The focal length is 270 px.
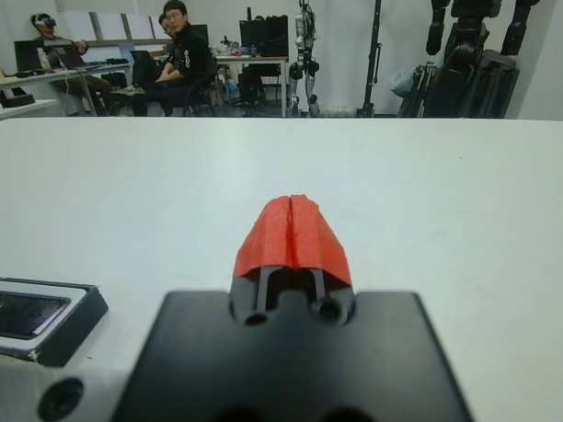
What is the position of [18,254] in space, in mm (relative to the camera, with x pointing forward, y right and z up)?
(219, -210, -35)

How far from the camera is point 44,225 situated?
10.05 inches

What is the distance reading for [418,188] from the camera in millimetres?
299

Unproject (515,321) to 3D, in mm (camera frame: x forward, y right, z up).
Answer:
(148, 134, -63)

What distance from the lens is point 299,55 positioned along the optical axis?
2302mm

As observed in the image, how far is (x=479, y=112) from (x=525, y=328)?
234.5 cm

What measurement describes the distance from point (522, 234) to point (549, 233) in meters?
0.03

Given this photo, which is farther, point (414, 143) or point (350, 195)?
point (414, 143)

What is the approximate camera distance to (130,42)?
10.882ft

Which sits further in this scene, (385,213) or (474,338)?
(385,213)

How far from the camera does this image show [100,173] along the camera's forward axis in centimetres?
36.7

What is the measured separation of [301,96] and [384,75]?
0.75 m

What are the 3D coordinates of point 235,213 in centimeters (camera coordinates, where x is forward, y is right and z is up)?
(26.7, -4.4, -0.3)

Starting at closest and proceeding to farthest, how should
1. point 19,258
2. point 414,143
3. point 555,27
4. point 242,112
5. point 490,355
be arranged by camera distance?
point 490,355 → point 19,258 → point 414,143 → point 555,27 → point 242,112

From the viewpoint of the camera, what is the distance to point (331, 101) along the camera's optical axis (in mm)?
2770

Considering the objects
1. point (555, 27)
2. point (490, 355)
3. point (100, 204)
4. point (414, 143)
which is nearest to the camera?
point (490, 355)

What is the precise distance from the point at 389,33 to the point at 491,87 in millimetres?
926

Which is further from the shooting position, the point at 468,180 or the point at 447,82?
the point at 447,82

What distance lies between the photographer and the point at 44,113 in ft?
3.07

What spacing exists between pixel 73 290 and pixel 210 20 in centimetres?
355.9

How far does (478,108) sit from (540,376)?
7.769 ft

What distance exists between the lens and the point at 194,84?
7.153 ft

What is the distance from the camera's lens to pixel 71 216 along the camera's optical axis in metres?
0.27
